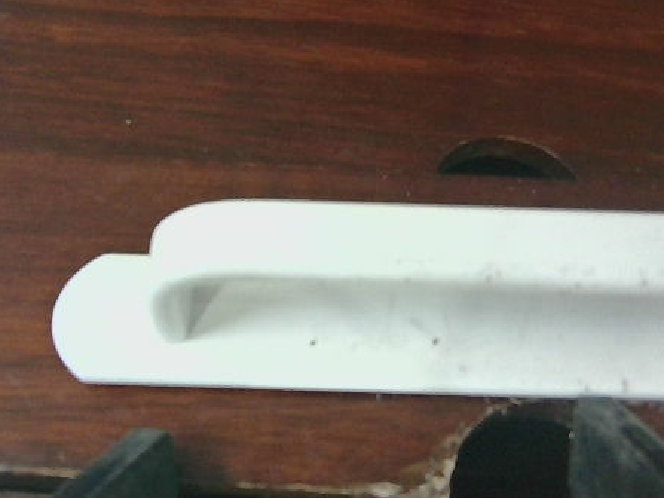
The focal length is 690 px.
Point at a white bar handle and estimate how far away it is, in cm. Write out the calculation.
Position in the image: (422, 320)
Edges: (414, 393), (420, 205)
Size in the image = √((420 - 414)² + (393 - 205)²) = 188 px
True size ≈ 3.7 cm
Distance from the camera = focal length · true size / size in the image = 690 · 3.7 / 188 = 13.6 cm
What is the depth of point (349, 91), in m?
0.204
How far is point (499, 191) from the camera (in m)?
0.172
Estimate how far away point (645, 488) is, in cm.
11.1
